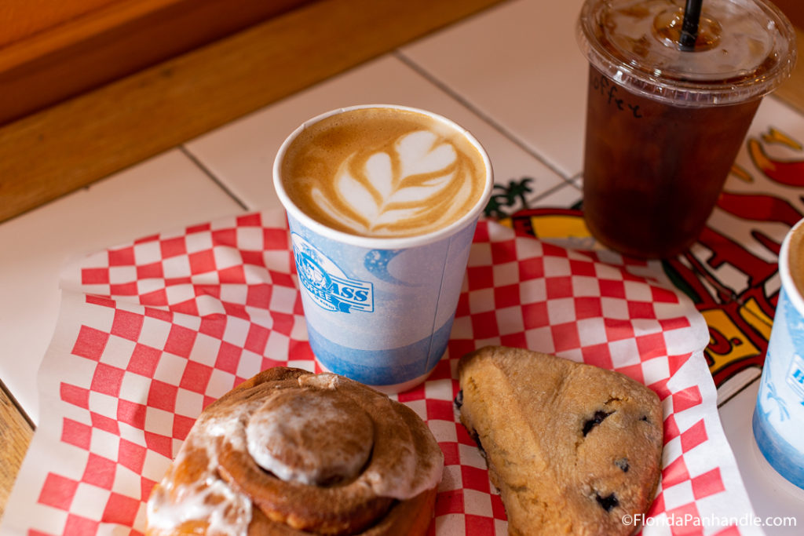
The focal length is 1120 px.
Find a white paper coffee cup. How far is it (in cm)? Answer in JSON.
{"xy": [379, 286], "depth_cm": 44.4}
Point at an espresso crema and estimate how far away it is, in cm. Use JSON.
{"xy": [383, 172], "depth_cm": 46.3}
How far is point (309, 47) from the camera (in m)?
0.686
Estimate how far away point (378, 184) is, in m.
0.459
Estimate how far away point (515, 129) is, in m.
0.644
